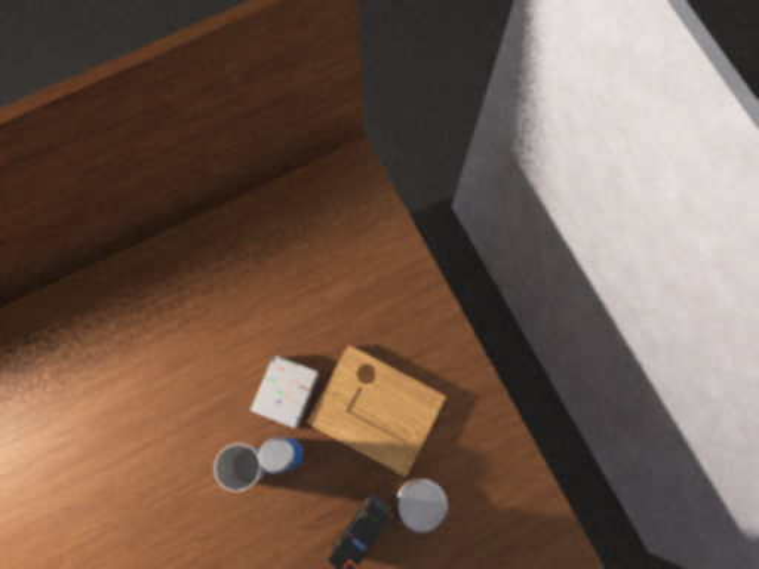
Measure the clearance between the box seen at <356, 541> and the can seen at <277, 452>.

0.13 metres

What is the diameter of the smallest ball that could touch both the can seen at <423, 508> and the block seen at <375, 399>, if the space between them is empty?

0.01 metres

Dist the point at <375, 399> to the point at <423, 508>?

0.20 metres

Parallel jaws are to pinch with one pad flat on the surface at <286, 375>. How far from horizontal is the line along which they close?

90°

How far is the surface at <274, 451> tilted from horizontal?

0°

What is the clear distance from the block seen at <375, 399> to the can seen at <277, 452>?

0.03 metres

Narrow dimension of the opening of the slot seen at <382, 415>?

0.05 metres

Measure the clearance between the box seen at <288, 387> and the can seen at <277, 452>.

0.02 metres

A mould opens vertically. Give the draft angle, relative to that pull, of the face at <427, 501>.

90°

